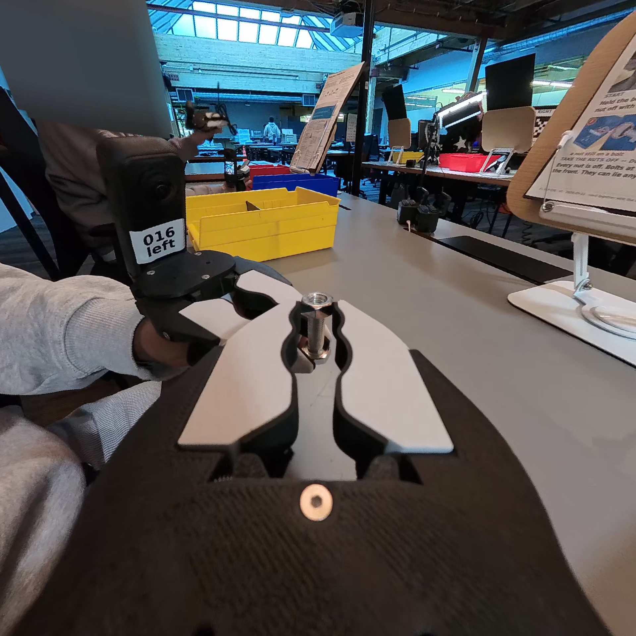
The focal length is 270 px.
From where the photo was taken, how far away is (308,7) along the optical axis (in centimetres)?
473.9

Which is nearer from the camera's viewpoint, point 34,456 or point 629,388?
point 34,456

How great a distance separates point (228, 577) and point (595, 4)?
917.4 centimetres

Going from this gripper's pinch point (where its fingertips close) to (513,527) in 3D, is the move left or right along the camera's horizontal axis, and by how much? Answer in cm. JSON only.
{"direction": "right", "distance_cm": 3.8}

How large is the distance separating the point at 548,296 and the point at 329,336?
16.94 inches

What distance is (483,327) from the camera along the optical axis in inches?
14.00

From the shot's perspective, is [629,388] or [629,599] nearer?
[629,599]

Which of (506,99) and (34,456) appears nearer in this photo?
(34,456)

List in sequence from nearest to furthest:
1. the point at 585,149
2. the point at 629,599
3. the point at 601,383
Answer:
the point at 629,599, the point at 601,383, the point at 585,149

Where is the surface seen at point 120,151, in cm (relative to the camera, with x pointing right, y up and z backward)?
(-10.9, 9.2, -14.7)

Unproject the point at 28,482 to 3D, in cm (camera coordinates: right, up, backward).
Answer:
(-21.4, -12.2, -19.8)

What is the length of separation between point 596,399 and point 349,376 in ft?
1.04

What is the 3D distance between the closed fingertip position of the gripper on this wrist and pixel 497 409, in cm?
21.7

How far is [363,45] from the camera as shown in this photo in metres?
1.32

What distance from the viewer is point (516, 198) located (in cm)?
36.5

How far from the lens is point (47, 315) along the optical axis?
24.3 centimetres

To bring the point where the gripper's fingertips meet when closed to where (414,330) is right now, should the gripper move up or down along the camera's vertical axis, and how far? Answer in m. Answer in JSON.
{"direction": "down", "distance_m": 0.024}

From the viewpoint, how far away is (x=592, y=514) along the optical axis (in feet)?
0.58

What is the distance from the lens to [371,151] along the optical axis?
4.93m

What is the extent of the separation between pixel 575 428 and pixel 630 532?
3.11 inches

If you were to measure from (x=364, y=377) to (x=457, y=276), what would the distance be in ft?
1.57

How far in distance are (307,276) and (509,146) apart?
77.70 inches

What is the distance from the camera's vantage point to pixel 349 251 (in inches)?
23.57

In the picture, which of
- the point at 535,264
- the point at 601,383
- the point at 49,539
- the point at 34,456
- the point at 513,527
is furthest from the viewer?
the point at 535,264

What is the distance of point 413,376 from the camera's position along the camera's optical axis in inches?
3.33

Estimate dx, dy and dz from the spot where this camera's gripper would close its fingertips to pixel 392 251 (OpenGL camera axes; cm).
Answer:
(16.7, 14.1, -45.2)

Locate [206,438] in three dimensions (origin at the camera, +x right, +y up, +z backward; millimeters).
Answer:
(-27, -30, -65)
